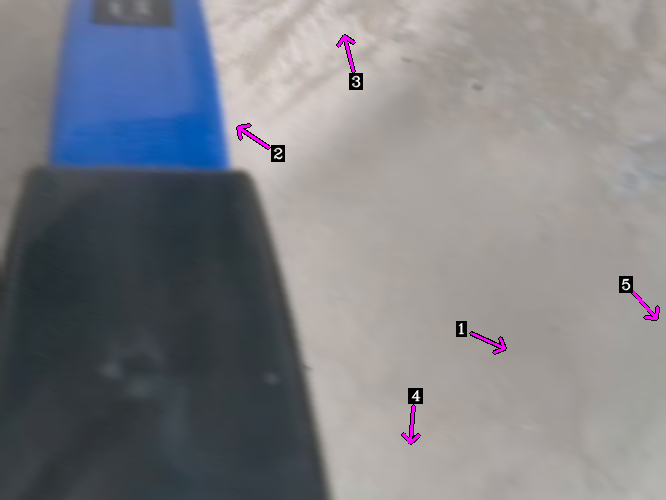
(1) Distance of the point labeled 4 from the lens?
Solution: About 6.5 inches.
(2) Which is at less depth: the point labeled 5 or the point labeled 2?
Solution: The point labeled 2.
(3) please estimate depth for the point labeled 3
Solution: About 7.9 inches.
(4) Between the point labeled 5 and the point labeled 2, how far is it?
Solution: About 4.7 inches.
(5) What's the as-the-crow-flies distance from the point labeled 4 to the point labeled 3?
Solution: About 4.0 inches.
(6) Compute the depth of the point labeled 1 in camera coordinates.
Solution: About 7.3 inches.
